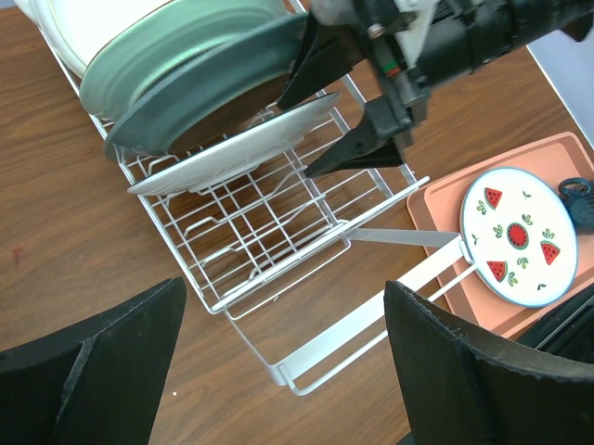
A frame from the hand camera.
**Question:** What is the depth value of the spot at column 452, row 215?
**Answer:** 51.7 cm

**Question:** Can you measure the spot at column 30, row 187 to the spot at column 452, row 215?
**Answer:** 53.3 cm

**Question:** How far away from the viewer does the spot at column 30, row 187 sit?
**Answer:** 40.0 cm

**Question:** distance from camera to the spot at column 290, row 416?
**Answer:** 41.6 cm

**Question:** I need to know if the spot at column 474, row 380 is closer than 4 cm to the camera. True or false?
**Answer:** false

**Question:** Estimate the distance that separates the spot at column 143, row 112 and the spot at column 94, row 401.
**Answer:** 21.0 cm

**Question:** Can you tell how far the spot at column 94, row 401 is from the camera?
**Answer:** 8.2 cm

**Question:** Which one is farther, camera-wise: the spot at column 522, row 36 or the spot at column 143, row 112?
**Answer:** the spot at column 143, row 112

